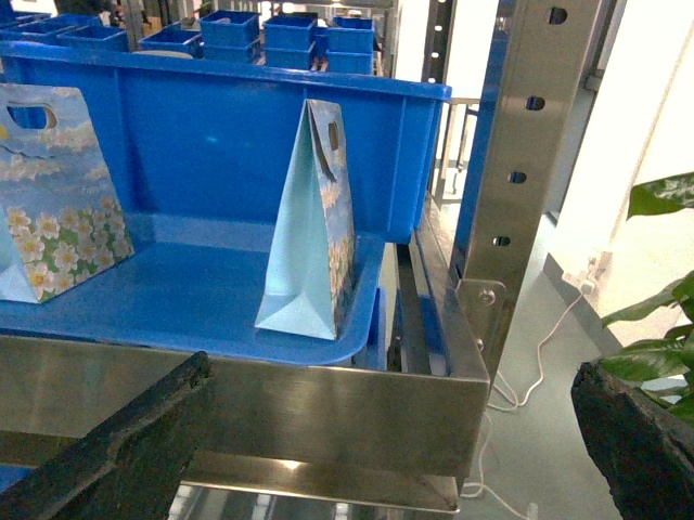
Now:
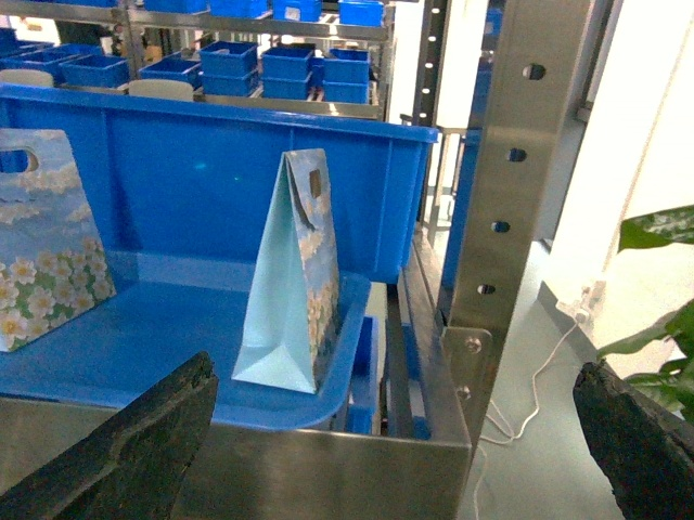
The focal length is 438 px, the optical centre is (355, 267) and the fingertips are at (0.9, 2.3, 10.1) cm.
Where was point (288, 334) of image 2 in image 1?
[309, 282]
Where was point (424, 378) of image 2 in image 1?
[441, 324]
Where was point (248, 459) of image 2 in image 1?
[275, 395]
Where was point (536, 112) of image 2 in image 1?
[555, 58]
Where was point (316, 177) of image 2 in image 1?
[333, 130]
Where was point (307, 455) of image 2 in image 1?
[332, 391]
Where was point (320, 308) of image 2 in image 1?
[339, 259]
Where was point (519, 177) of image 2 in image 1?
[537, 126]
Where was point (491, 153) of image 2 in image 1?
[510, 101]
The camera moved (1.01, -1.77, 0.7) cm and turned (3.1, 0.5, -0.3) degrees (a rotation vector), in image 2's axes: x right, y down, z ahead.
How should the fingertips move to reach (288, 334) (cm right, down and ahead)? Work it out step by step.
Match in image 1: (309, 282)
Lens distortion: small
Without the rotation = (309, 282) rotated by (-3.1, -0.5, 0.3) degrees = (305, 306)
Disparity in y = 306 - 334 = -28 px
Pixels from centre = 306 - 267 = 39 px
Depth = (focal length * move down - pixels from centre * move ahead) / disparity = (438 * (-1.77) - 39 * 0.7) / (-28) = (-775.26 - 27.3) / (-28) = -802.56 / (-28) = 28.7 cm
Right of the camera = (x - centre x) * depth / focal length = (288 - 355) * 28.7 / 438 = -4.4 cm
Down from the camera = (y - centre y) * depth / focal length = (334 - 267) * 28.7 / 438 = 4.4 cm
Offset = (right, down, depth) - fingertips = (-4.4, 4.4, 28.7) - (0.9, 2.3, 10.1) = (-5.3, 2.1, 18.6) cm
Would the fingertips close on that exact spot? no
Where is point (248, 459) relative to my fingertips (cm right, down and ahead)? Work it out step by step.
Match in image 1: (275, 395)
Lens distortion: small
Without the rotation = (275, 395) rotated by (-3.1, -0.5, 0.3) degrees = (269, 421)
Disparity in y = 421 - 459 = -38 px
Pixels from centre = 421 - 267 = 154 px
Depth = (focal length * move down - pixels from centre * move ahead) / disparity = (438 * (-1.77) - 154 * 0.7) / (-38) = (-775.26 - 107.8) / (-38) = -883.06 / (-38) = 23.2 cm
Right of the camera = (x - centre x) * depth / focal length = (248 - 355) * 23.2 / 438 = -5.7 cm
Down from the camera = (y - centre y) * depth / focal length = (459 - 267) * 23.2 / 438 = 10.2 cm
Offset = (right, down, depth) - fingertips = (-5.7, 10.2, 23.2) - (0.9, 2.3, 10.1) = (-6.6, 7.9, 13.1) cm
Would the fingertips close on that exact spot? no
